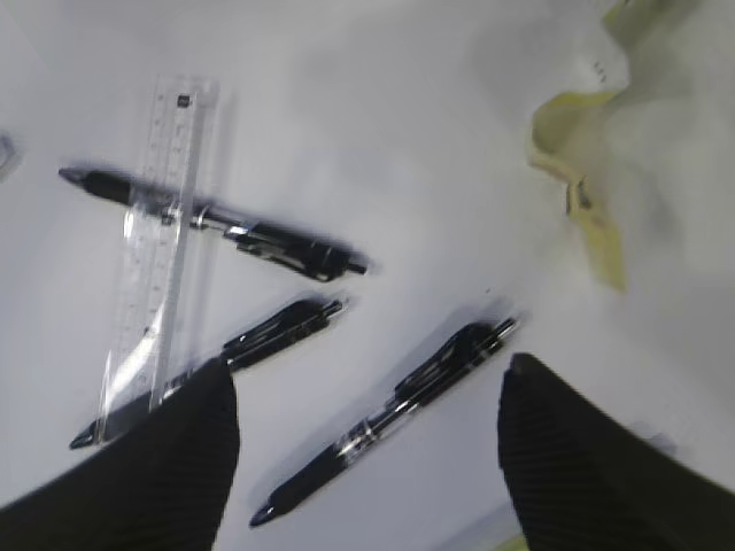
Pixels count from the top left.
Question: Which of the spot at (x=530, y=475) and the spot at (x=512, y=521) is the camera farther from?
1. the spot at (x=530, y=475)
2. the spot at (x=512, y=521)
Answer: 2. the spot at (x=512, y=521)

Question: Please tell me the depth of the spot at (x=717, y=204) as seen from the camera.
1. 3.0 cm
2. 22.0 cm
3. 5.9 cm
4. 11.4 cm
Answer: 2. 22.0 cm

Question: Could you estimate how far the spot at (x=121, y=184) is from the camera?
1. 25.8 cm
2. 43.3 cm
3. 72.6 cm
Answer: 1. 25.8 cm

